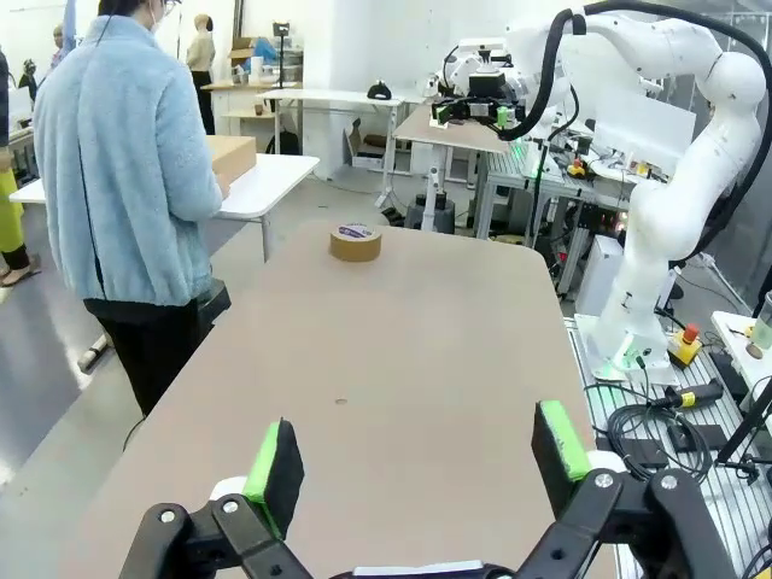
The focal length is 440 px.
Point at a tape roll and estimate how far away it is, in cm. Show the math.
Position in the image: (356, 241)
Opposite edges: (329, 243), (380, 243)
Apparent size = 380 - 329 = 51 px
Actual size ≈ 10.5 cm
Depth = focal length · actual size / apparent size = 440 · 10.5 / 51 = 90.6 cm
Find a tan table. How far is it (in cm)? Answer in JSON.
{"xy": [398, 363], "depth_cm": 64.6}
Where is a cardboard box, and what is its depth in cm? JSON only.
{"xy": [230, 156], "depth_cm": 124.5}
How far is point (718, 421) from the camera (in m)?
0.735
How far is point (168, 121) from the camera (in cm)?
66.7
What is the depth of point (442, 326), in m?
0.731
